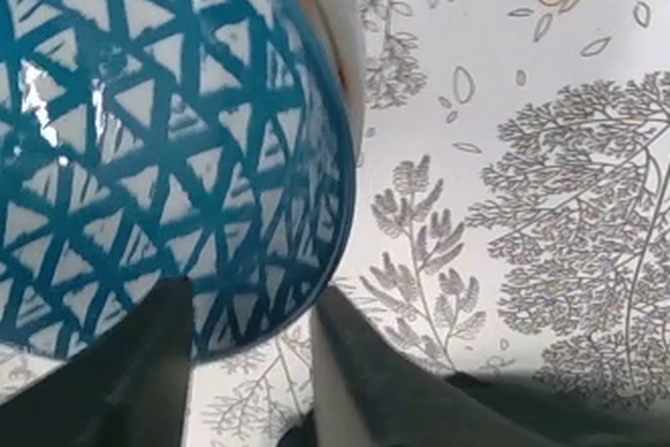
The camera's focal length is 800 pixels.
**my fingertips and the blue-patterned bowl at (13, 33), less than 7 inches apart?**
yes

